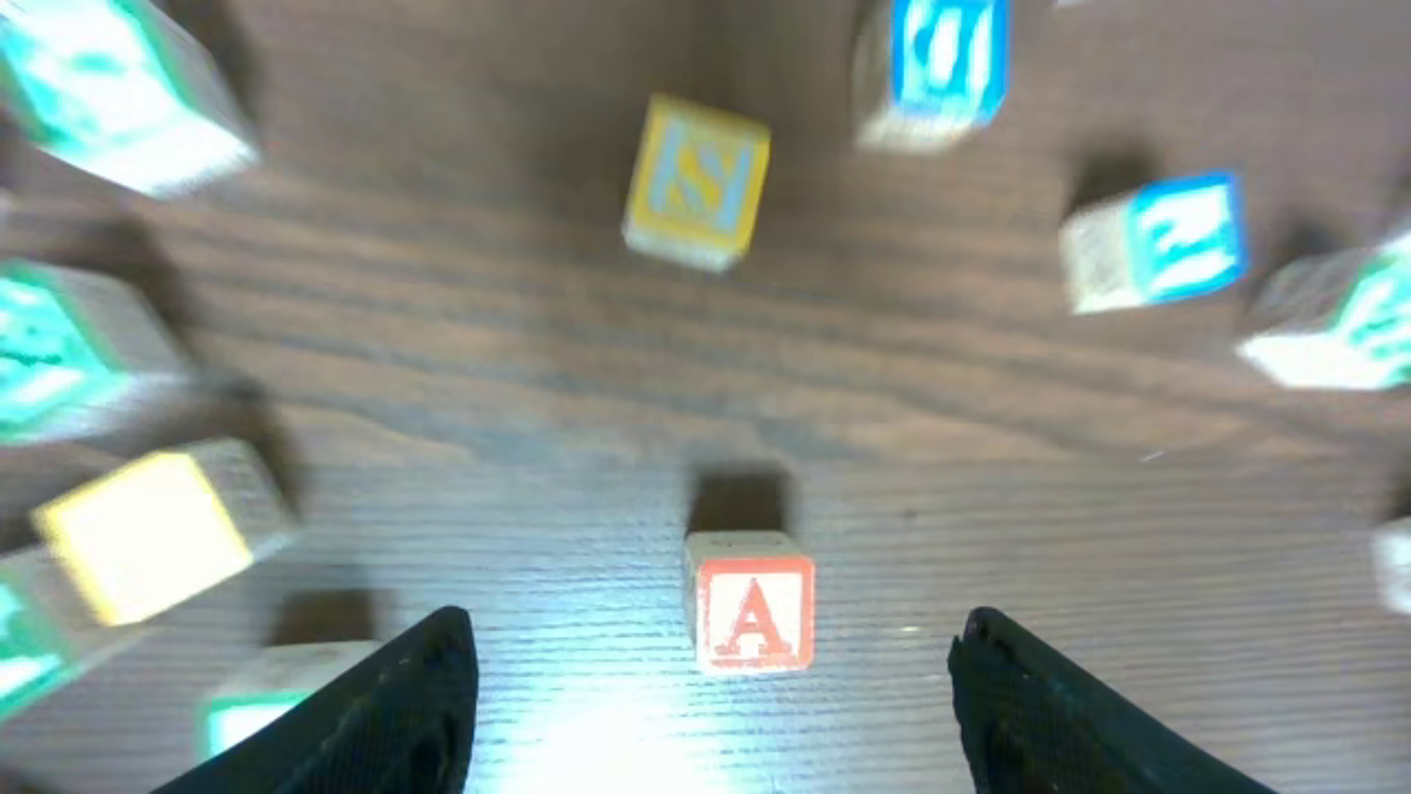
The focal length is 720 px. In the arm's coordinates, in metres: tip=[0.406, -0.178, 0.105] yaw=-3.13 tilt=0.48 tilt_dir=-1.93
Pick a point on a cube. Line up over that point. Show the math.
Cube: pixel (168, 526)
Going straight down, the gripper lands at: (635, 511)
Error right in the image ≈ -0.105 m
Error up in the image ≈ 0.003 m
Image right, in the arm's axes = (cos(yaw), sin(yaw)) = (cos(-3.13), sin(-3.13)) = (-1.000, -0.012)
Image up, in the arm's axes = (-sin(yaw), cos(yaw)) = (0.012, -1.000)
Move = error right · image right + error up · image up = -0.105 · (-1.000, -0.012) + 0.003 · (0.012, -1.000) = (0.105, -0.002) m
Target = tip + move = (0.406, -0.178) + (0.105, -0.002) = (0.511, -0.180) m
Distance to move = √(0.105² + (-0.002)²) = 0.105 m
Lined up already (within 0.02 m)? 0.105 ≥ 0.02, so no
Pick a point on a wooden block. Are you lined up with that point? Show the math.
Wooden block: pixel (933, 43)
Going straight down, the gripper lands at: (635, 511)
Error right in the image ≈ 0.071 m
Error up in the image ≈ 0.122 m
Image right, in the arm's axes = (cos(yaw), sin(yaw)) = (cos(-3.13), sin(-3.13)) = (-1.000, -0.012)
Image up, in the arm's axes = (-sin(yaw), cos(yaw)) = (0.012, -1.000)
Move = error right · image right + error up · image up = 0.071 · (-1.000, -0.012) + 0.122 · (0.012, -1.000) = (-0.070, -0.123) m
Target = tip + move = (0.406, -0.178) + (-0.070, -0.123) = (0.336, -0.301) m
Distance to move = √((-0.070)² + (-0.123)²) = 0.142 m
Lined up (within 0.02 m)? 0.142 ≥ 0.02, so no
